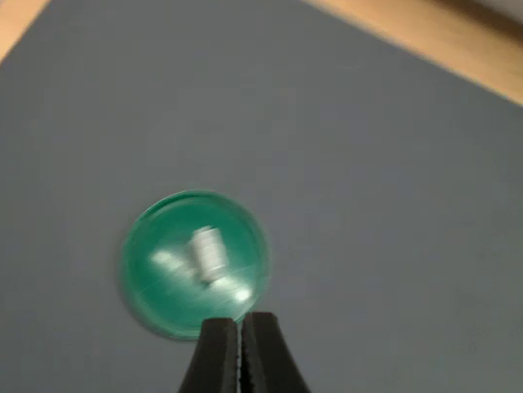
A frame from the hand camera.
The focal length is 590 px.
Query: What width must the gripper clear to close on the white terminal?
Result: Approx. 0.019 metres
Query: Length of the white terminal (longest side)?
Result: Approx. 0.032 metres
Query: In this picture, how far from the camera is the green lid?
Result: Approx. 0.355 metres
